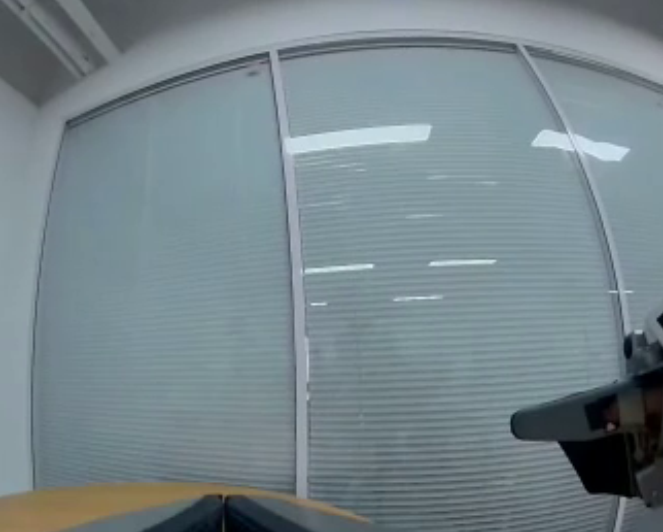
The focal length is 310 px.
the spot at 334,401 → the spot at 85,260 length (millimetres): 1084
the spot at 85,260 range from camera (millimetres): 995
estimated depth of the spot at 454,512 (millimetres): 748
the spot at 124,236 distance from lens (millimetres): 1031
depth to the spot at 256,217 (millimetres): 1050
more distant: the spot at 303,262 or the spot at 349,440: spot at 303,262
